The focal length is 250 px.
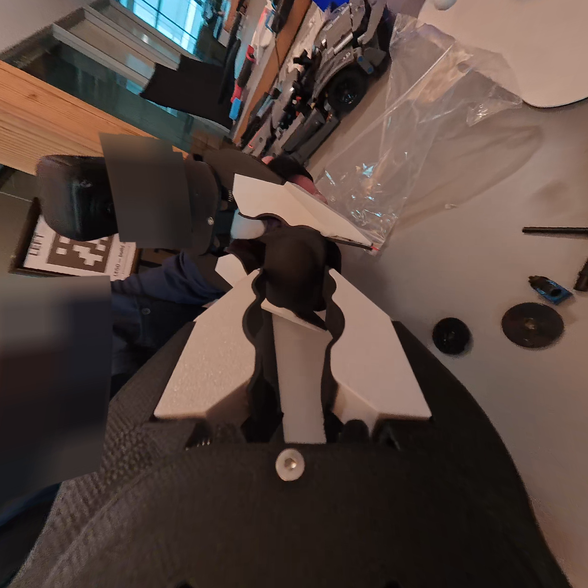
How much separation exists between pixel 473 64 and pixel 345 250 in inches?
6.61

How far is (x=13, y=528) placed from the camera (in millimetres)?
249

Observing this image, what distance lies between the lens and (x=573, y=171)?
131 mm

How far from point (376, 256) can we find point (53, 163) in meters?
0.227

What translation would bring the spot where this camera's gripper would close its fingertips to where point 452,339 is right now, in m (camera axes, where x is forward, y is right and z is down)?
(0.008, 0.103, 0.044)

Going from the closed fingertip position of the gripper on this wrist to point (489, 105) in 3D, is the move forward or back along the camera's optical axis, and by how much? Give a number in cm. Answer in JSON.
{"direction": "forward", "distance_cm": 2.0}

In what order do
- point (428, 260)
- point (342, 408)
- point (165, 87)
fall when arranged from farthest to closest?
1. point (165, 87)
2. point (428, 260)
3. point (342, 408)

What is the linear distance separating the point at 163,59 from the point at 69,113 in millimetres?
5091

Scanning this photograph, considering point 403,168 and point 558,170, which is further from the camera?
point 403,168

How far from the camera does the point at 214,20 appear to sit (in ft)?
15.625

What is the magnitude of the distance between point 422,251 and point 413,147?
9.9 centimetres

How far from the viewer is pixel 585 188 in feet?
0.413

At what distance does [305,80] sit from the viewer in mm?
331

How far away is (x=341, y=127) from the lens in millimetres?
329

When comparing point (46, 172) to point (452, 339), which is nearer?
point (46, 172)

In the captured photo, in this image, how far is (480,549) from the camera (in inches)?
1.56

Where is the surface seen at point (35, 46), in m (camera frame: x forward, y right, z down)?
(2.682, -2.815, -2.688)

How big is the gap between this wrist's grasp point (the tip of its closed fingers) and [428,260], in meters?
0.108

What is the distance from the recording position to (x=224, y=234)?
0.198 metres

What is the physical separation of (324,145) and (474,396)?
1.162 feet

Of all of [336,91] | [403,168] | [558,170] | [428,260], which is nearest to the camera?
[558,170]

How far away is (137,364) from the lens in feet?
1.316

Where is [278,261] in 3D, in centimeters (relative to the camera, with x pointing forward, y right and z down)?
(13.8, -0.9, -1.8)

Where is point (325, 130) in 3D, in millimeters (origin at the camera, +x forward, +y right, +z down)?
(342, 44, -227)

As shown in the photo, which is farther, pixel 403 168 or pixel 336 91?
pixel 336 91

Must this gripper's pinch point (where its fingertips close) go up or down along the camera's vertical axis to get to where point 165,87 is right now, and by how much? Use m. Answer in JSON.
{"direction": "up", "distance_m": 1.023}

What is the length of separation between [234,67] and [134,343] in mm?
1224
